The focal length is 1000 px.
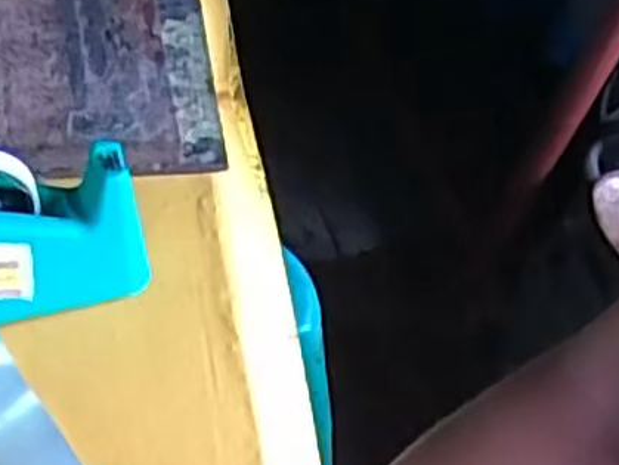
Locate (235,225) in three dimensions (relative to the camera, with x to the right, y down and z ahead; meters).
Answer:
(-0.064, -0.006, 0.872)

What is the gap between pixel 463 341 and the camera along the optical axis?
185.8 cm

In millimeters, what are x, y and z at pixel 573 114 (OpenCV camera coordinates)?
(360, -161, 1397)

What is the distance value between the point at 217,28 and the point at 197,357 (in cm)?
44.1

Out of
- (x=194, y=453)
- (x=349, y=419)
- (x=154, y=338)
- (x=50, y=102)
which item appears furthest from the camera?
(x=349, y=419)

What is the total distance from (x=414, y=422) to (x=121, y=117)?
1.151m

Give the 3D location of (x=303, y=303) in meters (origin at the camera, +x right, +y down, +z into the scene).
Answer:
(-0.007, 0.079, 1.122)

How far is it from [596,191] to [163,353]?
79.6cm

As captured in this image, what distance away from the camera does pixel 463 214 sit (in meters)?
1.858

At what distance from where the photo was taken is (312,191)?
189.0 centimetres

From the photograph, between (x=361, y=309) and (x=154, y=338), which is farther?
(x=361, y=309)

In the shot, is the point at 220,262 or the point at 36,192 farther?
the point at 220,262

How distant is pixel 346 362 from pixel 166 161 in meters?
1.069

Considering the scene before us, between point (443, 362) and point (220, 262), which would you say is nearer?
point (220, 262)

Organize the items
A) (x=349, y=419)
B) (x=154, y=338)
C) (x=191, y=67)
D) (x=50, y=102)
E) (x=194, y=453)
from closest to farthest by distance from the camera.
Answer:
(x=194, y=453)
(x=154, y=338)
(x=50, y=102)
(x=191, y=67)
(x=349, y=419)

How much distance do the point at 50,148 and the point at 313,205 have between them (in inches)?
43.34

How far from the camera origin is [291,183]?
6.245ft

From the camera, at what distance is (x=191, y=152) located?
850mm

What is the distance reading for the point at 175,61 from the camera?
0.943 m

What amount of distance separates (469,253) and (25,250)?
4.170 feet

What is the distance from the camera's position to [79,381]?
677mm

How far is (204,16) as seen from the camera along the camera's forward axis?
1.036m

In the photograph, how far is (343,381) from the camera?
1848mm
